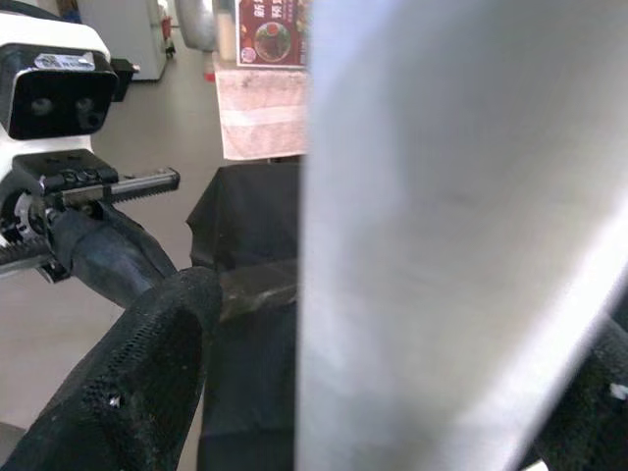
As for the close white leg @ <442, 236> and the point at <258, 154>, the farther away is the point at <258, 154>.
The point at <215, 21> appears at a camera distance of 81.2 centimeters.
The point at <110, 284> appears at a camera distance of 16.0 centimeters.
